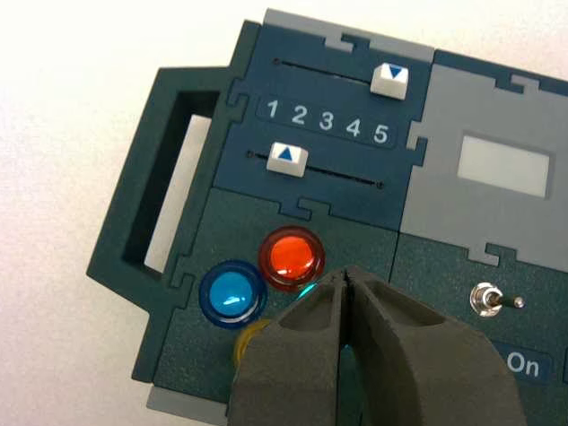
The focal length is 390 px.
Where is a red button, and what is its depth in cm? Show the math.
Location: (292, 256)
Endpoints: (262, 275), (319, 239)
Span in the image = √((319 - 262)² + (275 - 239)²) = 67 px
Actual span ≈ 3.3 cm
Distance = focal length × actual span / span in the image = 390 × 3.3 / 67 = 19.2 cm
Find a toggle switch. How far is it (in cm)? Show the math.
Location: (489, 300)
Endpoints: (488, 317), (500, 291)
Span in the image = √((500 - 488)² + (317 - 291)²) = 29 px
Actual span ≈ 1.5 cm
Distance = focal length × actual span / span in the image = 390 × 1.5 / 29 = 20.2 cm
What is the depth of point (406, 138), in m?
0.21
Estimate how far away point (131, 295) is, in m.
0.19
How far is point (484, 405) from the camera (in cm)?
7.0
